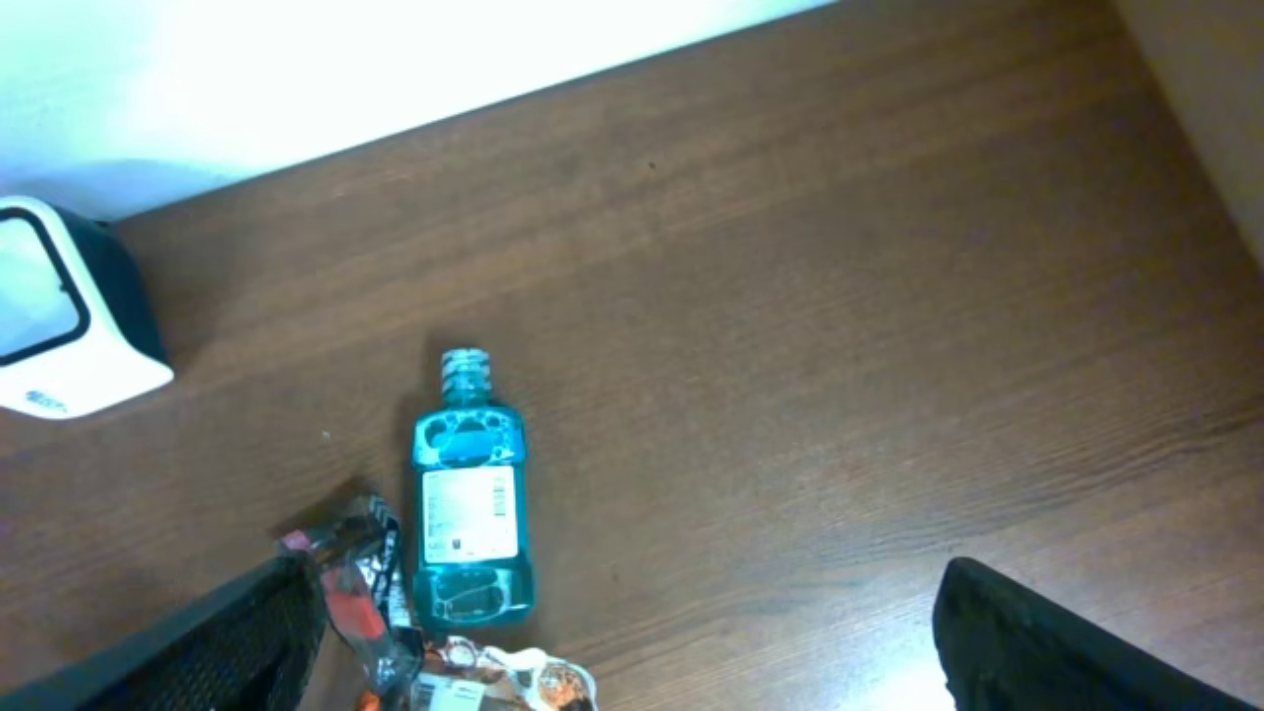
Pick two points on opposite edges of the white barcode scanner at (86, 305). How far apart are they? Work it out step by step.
Actual size ≈ 13.1 cm
Edge pixels: (86, 222), (86, 413)
Apparent size = 413 − 222 = 191 px
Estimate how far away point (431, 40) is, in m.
0.420
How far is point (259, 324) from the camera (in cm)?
46.2
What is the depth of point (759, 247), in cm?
47.9
